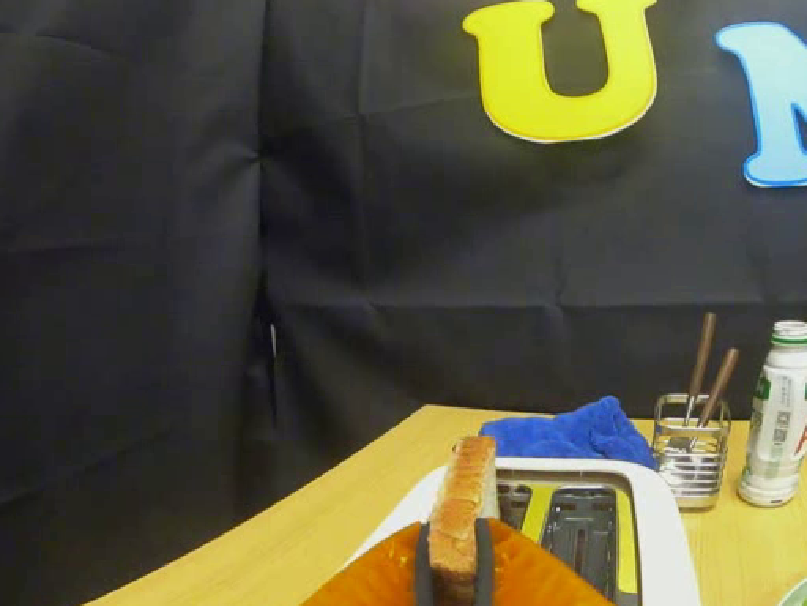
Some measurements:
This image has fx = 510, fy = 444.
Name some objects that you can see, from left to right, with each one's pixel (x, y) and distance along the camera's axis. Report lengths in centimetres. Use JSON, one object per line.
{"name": "blue towel", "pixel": [601, 428], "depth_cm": 50.0}
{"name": "metal wire basket", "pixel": [691, 456], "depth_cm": 43.2}

